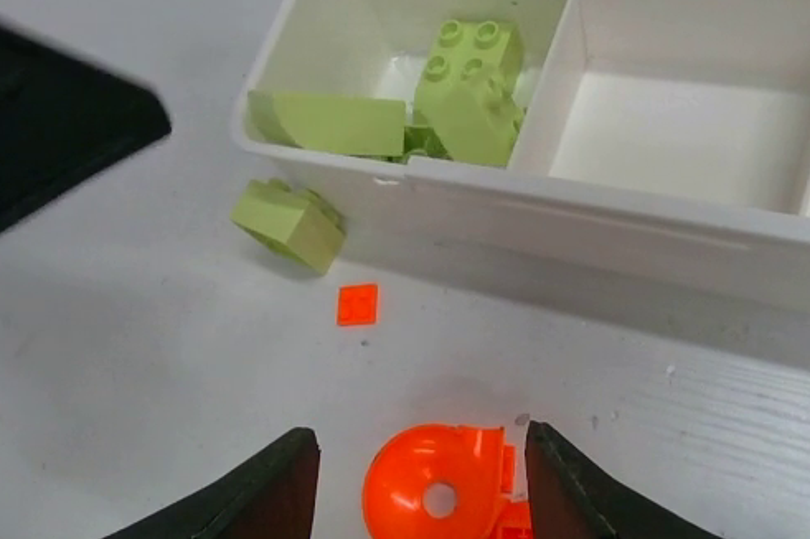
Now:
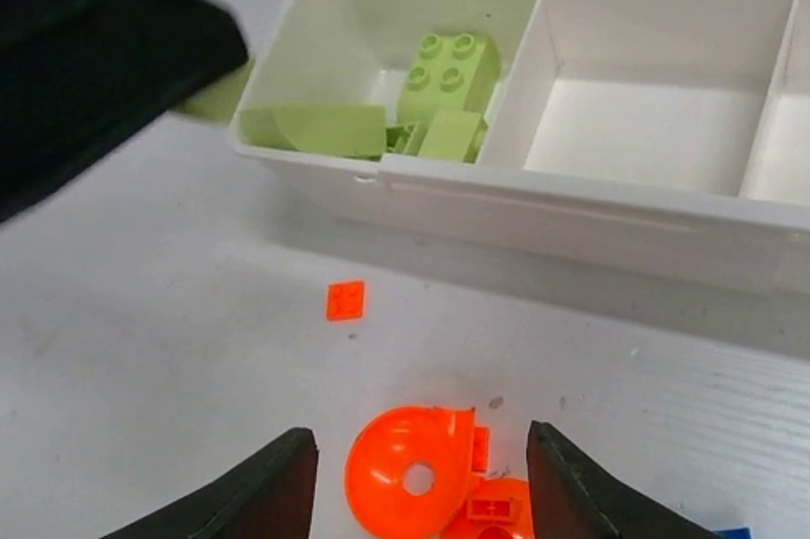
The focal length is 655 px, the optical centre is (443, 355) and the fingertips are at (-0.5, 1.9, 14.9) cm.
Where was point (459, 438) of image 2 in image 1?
[486, 459]
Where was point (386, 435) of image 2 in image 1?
[407, 455]
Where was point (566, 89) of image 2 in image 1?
[597, 85]
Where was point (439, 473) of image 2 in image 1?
[464, 496]
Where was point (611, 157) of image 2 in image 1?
[646, 161]
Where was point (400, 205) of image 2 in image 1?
[419, 208]
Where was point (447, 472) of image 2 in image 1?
[473, 494]
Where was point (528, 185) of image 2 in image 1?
[560, 194]
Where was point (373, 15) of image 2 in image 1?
out of view
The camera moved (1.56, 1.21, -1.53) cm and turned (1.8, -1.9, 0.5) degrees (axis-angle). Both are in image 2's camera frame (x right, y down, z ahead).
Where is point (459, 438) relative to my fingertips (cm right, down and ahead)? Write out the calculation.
Same point in image 1: (486, 459)
Lens distortion: small
Without the rotation = (486, 459) rotated by (-1.8, 1.9, -0.5) degrees = (509, 480)
Shift in x = 509 − 459 = 50 px
Pixels from centre = 509 − 443 = 66 px
Depth = (focal length × move right − pixels from centre × move ahead) / shift = (655 × 1.56 − 66 × (-1.53)) / 50 = (1021.8 − (-100.98)) / 50 = 1122.78 / 50 = 22.5 cm
Right of the camera = (x − centre x) × depth / focal length = (459 − 443) × 22.5 / 655 = 0.5 cm
Down from the camera = (y − centre y) × depth / focal length = (438 − 355) × 22.5 / 655 = 2.9 cm
Offset = (right, down, depth) − fingertips = (0.5, 2.9, 22.5) − (-0.5, 1.9, 14.9) = (1.0, 1.0, 7.6) cm
Between the fingers? no
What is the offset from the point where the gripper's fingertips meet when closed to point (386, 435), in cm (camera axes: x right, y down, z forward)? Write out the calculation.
Same point in image 1: (407, 455)
Lens distortion: small
Without the rotation = (407, 455) rotated by (-1.8, 1.9, -0.5) degrees = (430, 476)
Shift in x = 430 − 386 = 44 px
Pixels from centre = 430 − 443 = -13 px
Depth = (focal length × move right − pixels from centre × move ahead) / shift = (655 × 1.56 − (-13) × (-1.53)) / 44 = (1021.8 − 19.89) / 44 = 1001.91 / 44 = 22.8 cm
Right of the camera = (x − centre x) × depth / focal length = (386 − 443) × 22.8 / 655 = -2.0 cm
Down from the camera = (y − centre y) × depth / focal length = (435 − 355) × 22.8 / 655 = 2.8 cm
Offset = (right, down, depth) − fingertips = (-2.0, 2.8, 22.8) − (-0.5, 1.9, 14.9) = (-1.5, 0.9, 7.9) cm
Between the fingers? no
